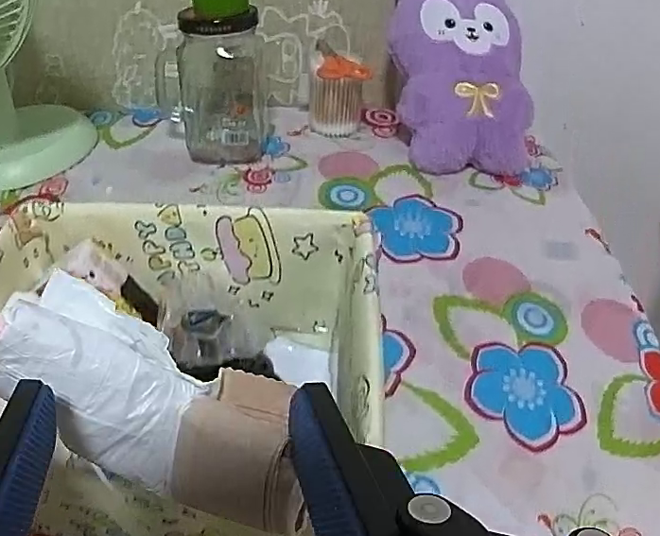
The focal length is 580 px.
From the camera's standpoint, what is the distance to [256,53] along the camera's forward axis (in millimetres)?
488

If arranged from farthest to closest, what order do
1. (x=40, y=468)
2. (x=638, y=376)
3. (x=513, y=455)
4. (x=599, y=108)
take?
(x=599, y=108)
(x=638, y=376)
(x=513, y=455)
(x=40, y=468)

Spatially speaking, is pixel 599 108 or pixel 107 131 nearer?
pixel 107 131

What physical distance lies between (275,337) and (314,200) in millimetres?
182

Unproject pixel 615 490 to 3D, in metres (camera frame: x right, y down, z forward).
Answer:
(0.170, 0.122, 0.287)

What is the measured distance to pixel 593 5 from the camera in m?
0.586

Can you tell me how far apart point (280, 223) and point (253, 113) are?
0.797 feet

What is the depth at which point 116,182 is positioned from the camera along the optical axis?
0.505m

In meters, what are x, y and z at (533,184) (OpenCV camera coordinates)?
(0.200, -0.076, 0.536)

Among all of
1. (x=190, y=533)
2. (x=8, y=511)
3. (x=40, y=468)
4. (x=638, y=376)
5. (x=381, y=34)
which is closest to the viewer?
(x=8, y=511)

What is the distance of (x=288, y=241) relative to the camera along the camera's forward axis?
1.001 ft

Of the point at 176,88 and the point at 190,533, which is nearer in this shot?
the point at 190,533

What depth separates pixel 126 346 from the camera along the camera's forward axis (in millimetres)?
129

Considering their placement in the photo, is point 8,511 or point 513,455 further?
point 513,455

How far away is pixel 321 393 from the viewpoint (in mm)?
118

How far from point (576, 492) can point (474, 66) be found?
0.372 meters

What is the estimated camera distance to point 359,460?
9.6 centimetres

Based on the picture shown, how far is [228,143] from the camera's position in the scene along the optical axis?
0.514m

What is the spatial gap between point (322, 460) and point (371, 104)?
600 mm

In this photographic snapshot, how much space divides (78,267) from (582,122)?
2.080 ft

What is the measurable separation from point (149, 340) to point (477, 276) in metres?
0.327

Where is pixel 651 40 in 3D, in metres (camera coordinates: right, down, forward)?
(0.421, -0.267, 0.610)

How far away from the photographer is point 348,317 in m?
0.274
